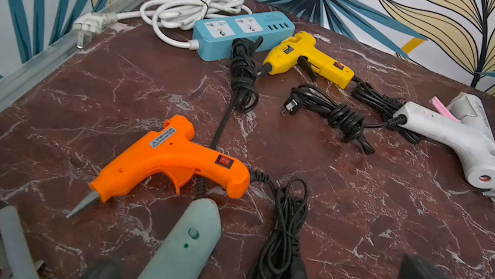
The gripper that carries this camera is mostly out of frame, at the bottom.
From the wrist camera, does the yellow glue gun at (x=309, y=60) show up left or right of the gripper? right
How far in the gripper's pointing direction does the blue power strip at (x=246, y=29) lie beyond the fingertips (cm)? 36.4 cm
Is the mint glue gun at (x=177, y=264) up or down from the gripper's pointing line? down
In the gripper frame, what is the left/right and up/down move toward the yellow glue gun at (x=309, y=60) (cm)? right: 7.5 cm; down: 5.6 cm
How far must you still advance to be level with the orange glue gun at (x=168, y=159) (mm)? 154 mm
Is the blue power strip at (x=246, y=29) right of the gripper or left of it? left
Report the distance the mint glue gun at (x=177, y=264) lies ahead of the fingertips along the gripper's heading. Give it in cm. 7.7 cm
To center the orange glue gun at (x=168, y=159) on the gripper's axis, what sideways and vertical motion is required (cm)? left: 8.4 cm; down: 7.6 cm
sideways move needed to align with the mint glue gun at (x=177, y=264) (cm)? left: 6.0 cm
